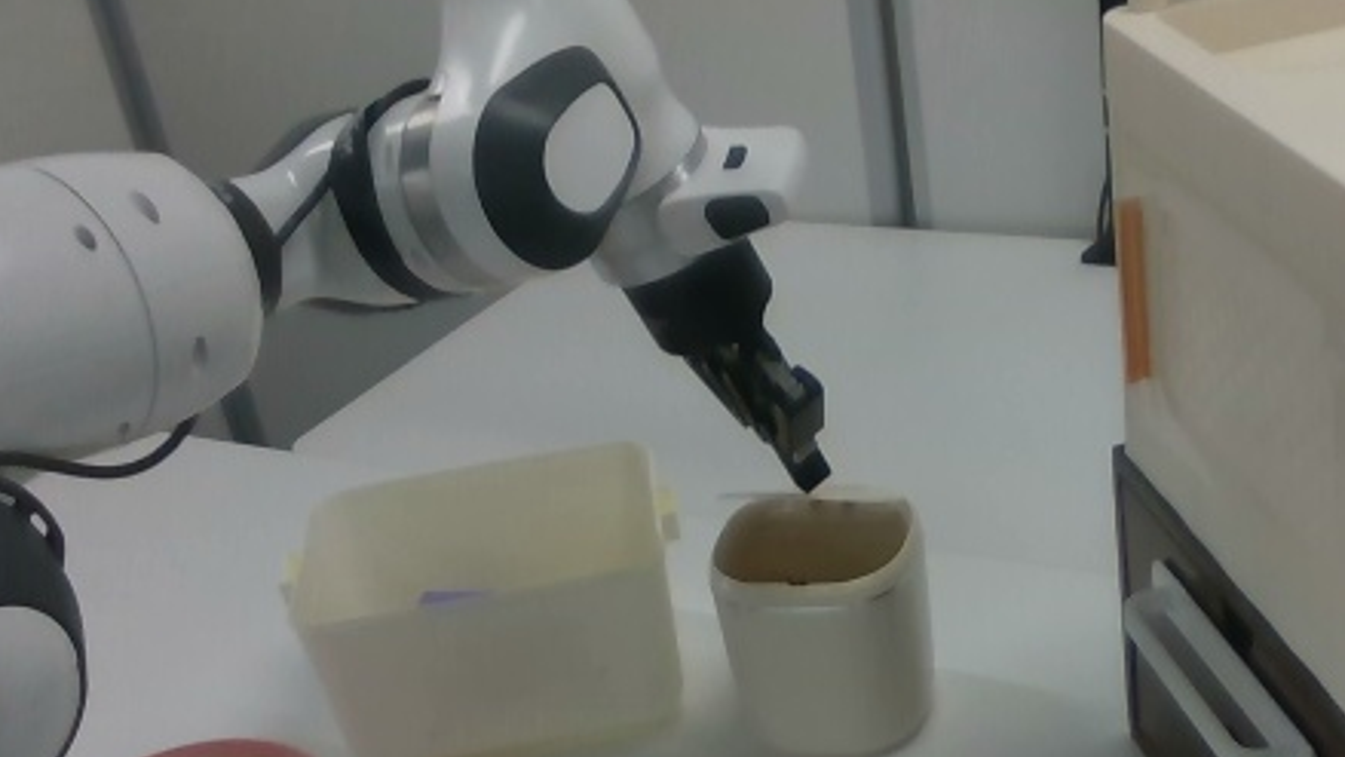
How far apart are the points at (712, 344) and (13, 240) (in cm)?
43.5
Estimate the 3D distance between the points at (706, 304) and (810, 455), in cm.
13.3
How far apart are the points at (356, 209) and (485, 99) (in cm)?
8.7
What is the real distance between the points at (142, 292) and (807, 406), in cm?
43.3
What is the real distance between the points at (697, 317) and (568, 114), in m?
0.163
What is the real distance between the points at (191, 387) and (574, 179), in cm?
24.1
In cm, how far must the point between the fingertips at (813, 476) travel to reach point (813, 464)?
2.2
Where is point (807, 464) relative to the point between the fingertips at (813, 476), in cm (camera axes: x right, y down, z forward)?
-0.3, -0.5, -2.4
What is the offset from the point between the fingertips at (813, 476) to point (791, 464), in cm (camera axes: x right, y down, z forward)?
-1.2, -0.5, -2.1
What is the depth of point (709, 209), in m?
0.959
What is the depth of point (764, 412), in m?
1.069
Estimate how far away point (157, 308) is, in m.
0.672
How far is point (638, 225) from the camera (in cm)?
96.2
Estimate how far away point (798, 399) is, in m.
1.025
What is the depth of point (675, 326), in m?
1.011
